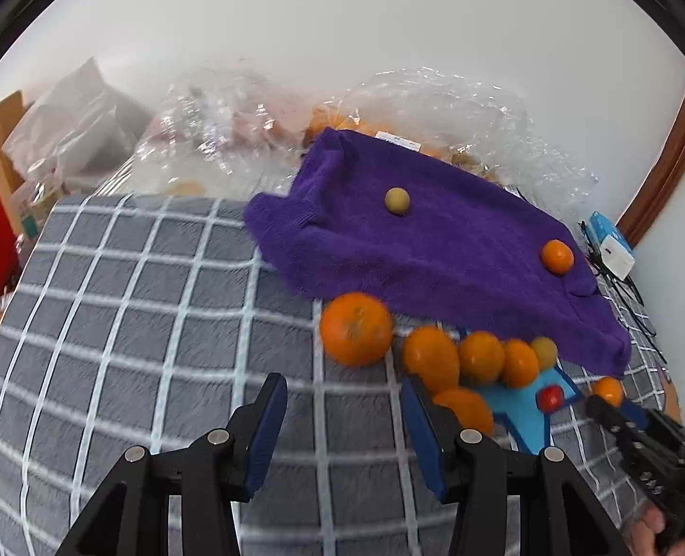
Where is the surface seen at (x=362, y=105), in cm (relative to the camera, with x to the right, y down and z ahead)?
(2.6, -22.8, 33.6)

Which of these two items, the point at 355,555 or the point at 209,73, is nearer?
the point at 355,555

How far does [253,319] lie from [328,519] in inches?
4.48

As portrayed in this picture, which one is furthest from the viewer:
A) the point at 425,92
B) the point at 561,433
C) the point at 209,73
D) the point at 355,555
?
the point at 425,92

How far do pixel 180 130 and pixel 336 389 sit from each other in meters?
0.264

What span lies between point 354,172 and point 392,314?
0.167 meters

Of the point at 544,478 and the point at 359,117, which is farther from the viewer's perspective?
the point at 359,117

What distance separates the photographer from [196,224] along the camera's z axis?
0.646 feet

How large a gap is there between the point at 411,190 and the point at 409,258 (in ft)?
0.531

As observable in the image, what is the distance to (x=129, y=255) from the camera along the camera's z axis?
16.7cm

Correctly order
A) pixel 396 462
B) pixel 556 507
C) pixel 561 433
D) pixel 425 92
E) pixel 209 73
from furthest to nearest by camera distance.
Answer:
1. pixel 425 92
2. pixel 209 73
3. pixel 561 433
4. pixel 396 462
5. pixel 556 507

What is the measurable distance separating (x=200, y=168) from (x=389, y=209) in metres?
0.178

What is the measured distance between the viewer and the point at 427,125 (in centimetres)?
36.0

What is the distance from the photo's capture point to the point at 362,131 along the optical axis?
337mm

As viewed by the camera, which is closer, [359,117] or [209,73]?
[209,73]

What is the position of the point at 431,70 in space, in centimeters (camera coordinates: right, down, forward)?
(11.3, -27.3, 29.7)

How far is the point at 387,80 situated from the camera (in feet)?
1.043

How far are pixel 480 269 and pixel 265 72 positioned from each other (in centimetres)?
40.3

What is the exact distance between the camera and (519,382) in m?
0.159

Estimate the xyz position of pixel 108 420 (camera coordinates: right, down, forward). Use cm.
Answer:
(-12.1, 6.9, 10.0)

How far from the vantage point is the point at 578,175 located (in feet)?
1.118

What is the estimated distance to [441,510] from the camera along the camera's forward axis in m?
0.108

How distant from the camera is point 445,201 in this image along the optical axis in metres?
0.312
